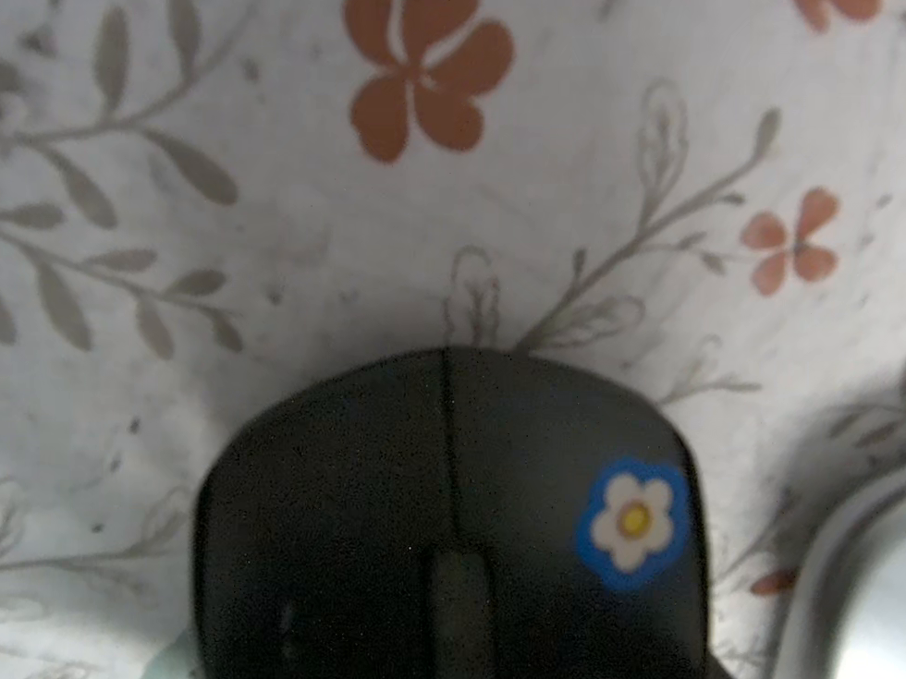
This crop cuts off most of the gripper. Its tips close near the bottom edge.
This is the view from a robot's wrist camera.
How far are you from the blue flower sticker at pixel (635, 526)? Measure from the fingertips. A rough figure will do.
5 cm from the fingertips.
